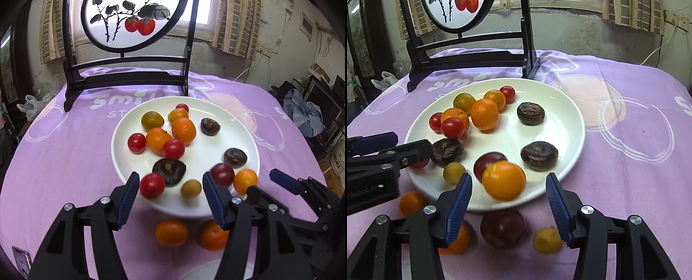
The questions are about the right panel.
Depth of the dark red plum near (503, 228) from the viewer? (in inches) 5.2
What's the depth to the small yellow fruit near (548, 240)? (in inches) 5.2
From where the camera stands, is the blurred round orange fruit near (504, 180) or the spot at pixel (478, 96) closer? blurred round orange fruit near (504, 180)
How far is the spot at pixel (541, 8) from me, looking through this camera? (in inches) 29.0
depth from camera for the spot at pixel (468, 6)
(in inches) 10.8
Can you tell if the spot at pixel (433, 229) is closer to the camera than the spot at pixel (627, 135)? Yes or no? Yes
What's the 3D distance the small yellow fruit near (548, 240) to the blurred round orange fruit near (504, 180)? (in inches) 2.7
